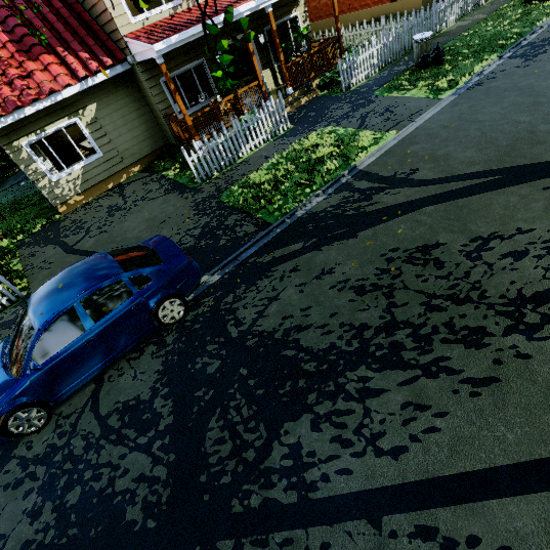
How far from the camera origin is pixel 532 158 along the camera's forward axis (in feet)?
21.3

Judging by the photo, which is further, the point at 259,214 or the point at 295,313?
the point at 259,214

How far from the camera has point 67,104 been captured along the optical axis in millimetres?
11647

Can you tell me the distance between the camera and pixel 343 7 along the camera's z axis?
22079 mm

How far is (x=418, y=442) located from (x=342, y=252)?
358 cm

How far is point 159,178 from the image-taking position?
39.8 feet

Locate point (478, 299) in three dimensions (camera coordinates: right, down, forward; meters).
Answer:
(2.86, 0.35, 4.52)

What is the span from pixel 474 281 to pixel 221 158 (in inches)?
374

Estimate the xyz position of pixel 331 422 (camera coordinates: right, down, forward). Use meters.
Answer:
(0.69, 1.81, 3.89)

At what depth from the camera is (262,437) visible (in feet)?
13.2

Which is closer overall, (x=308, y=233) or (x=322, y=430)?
(x=322, y=430)

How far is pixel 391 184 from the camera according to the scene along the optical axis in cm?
741

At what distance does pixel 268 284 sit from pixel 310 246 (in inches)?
48.1

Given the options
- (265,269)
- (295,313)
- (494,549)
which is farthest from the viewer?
(265,269)

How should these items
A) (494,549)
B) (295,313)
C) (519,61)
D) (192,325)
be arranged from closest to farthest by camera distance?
(494,549) < (295,313) < (192,325) < (519,61)

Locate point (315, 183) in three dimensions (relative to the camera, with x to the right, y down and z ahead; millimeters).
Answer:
(1067, -2320, 8572)

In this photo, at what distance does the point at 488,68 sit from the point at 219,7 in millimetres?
8894

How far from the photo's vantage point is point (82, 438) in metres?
4.91

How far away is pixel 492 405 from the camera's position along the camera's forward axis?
3.48 metres

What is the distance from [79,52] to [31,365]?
11181mm

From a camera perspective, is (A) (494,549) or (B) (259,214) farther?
(B) (259,214)

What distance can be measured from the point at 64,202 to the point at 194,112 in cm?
600

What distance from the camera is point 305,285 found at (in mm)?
5863
